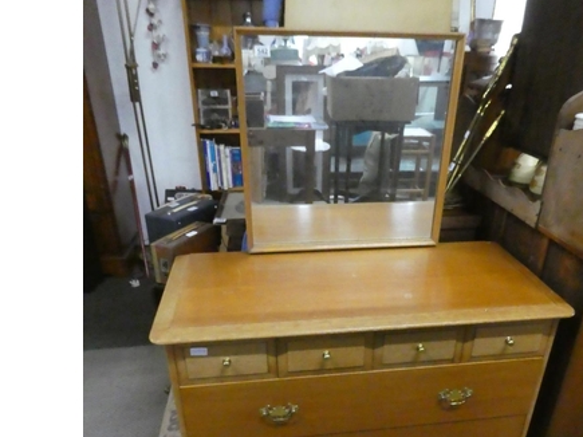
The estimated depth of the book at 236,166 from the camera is 116.1 in.
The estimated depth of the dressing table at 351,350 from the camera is 59.2 in.
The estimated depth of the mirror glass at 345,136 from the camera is 68.4 in.
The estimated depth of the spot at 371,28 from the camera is 62.5 in.
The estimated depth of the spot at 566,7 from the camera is 64.8 in.
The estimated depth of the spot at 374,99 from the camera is 67.5 in.
